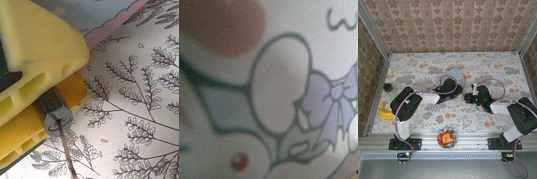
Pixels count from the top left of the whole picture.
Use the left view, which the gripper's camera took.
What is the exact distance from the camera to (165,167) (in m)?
0.122

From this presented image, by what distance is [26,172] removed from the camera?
178 millimetres

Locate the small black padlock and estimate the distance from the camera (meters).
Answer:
[54, 108], 0.095 meters

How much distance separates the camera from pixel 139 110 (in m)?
0.140

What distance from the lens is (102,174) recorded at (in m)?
0.141

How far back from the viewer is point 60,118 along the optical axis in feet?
0.331

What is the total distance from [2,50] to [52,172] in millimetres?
112

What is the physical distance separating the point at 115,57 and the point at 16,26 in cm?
9.0

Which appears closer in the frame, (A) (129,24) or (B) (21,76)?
(B) (21,76)

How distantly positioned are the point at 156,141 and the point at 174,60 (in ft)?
0.146

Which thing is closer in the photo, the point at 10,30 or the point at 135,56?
the point at 10,30

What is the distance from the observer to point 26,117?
0.347 ft

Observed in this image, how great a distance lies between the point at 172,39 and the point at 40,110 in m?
0.085

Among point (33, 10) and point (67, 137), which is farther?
point (67, 137)

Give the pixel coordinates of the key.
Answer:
(70, 164)

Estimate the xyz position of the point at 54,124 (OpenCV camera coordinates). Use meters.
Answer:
(-0.015, 0.015, 0.102)

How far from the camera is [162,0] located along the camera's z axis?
0.498 feet

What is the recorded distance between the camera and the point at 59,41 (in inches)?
3.62

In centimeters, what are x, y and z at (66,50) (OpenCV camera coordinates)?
(-0.9, -1.4, 9.2)
